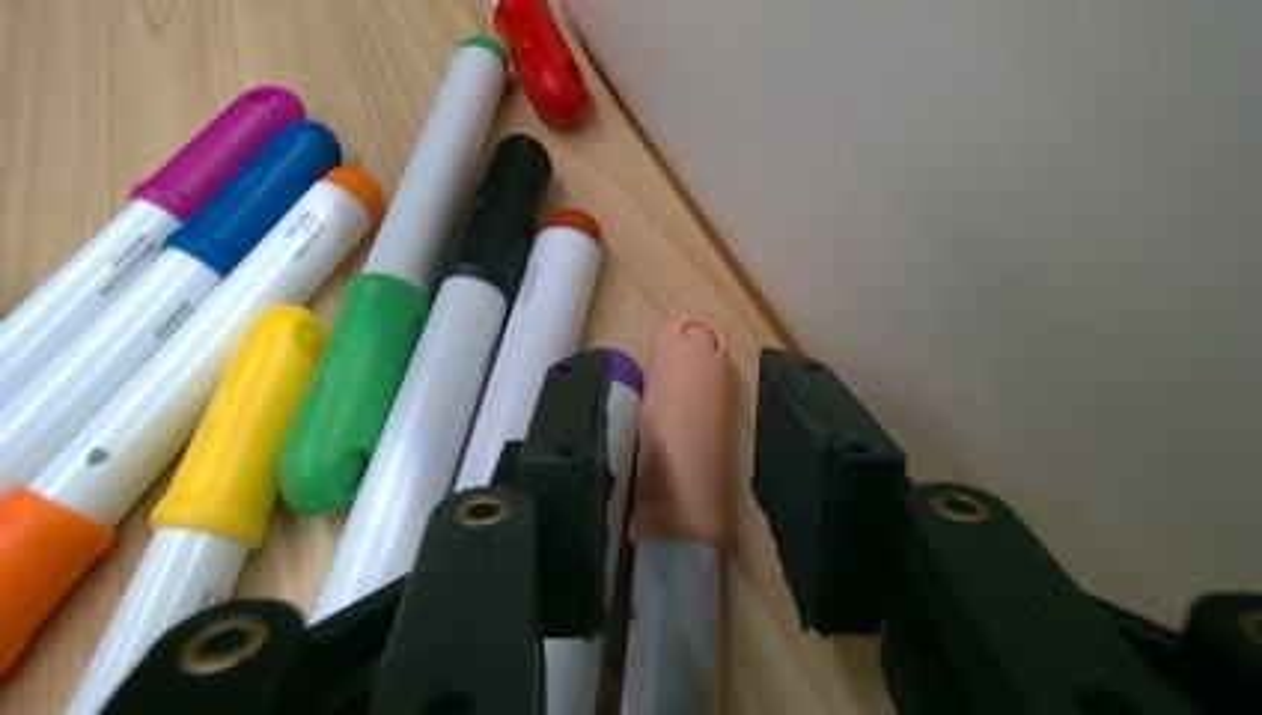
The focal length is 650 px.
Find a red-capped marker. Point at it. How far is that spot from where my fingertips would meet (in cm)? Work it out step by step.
Where the fingertips would meet: pixel (681, 395), depth ≈ 11.2 cm
Red-capped marker: pixel (549, 75), depth ≈ 17.0 cm
Ahead = object depth − fingertip depth = 17.0 − 11.2 = 5.8 cm
Right of the fingertips ≈ -3.0 cm
Down from the fingertips ≈ -8.1 cm
Straight-line distance = √(ahead² + right² + down²) = √(5.8² + (-3.0)² + (-8.1)²) = 10.4 cm
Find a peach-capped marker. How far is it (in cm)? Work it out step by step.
Pixel: (680, 513)
Opposite edges: (632, 514), (727, 517)
Span in pixels = √((727 − 632)² + (517 − 514)²) = 95 px
Actual span ≈ 1.6 cm
Depth = focal length × actual span ÷ span in pixels = 650 × 1.6 ÷ 95 = 10.9 cm
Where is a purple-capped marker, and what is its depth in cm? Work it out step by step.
Pixel: (93, 275)
Opposite edges: (117, 218), (157, 259)
Span in pixels = √((157 − 117)² + (259 − 218)²) = 57 px
Actual span ≈ 1.2 cm
Depth = focal length × actual span ÷ span in pixels = 650 × 1.2 ÷ 57 = 13.7 cm
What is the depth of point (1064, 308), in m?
0.072
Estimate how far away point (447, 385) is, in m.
0.122
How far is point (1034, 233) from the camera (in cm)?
7.1
